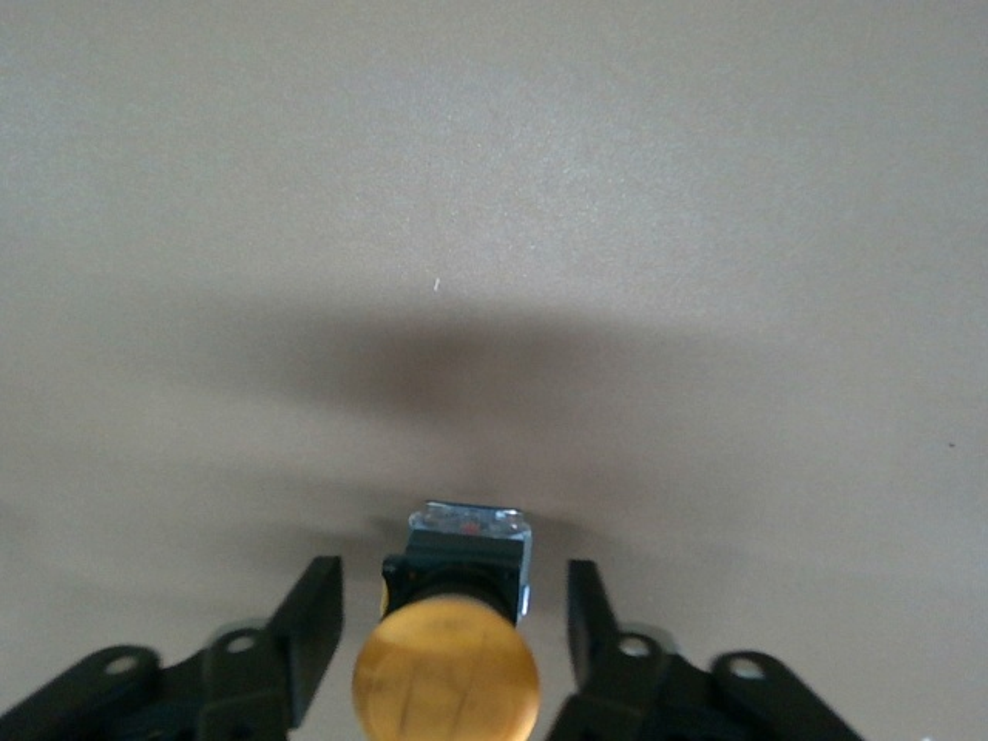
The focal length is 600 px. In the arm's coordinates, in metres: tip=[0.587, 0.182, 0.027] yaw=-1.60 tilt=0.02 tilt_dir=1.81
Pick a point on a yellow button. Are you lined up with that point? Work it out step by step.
Yellow button: at (443, 672)
Going straight down, the gripper lands at: (458, 590)
Gap right in the image: about 0.001 m
Gap up in the image: about 0.003 m
Image right, in the arm's axes = (cos(yaw), sin(yaw)) = (cos(-1.60), sin(-1.60)) = (-0.029, -1.000)
Image up, in the arm's axes = (-sin(yaw), cos(yaw)) = (1.000, -0.029)
Move = gap right * image right + gap up * image up = 0.001 * (-0.029, -1.000) + 0.003 * (1.000, -0.029) = (0.003, -0.001) m
Target = tip + move = (0.587, 0.182) + (0.003, -0.001) = (0.590, 0.181) m
Distance to move = sqrt(0.003^2 + (-0.001)^2) = 0.003 m
Lined up (within 0.02 m)? 0.003 < 0.02, so yes
